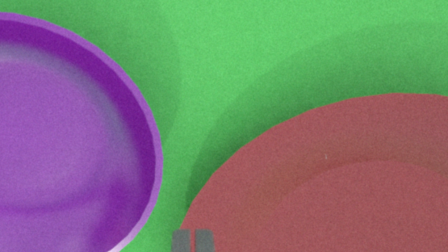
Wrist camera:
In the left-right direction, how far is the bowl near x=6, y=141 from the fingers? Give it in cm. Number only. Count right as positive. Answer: -8.0
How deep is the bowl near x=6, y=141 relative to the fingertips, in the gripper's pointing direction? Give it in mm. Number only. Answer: 111
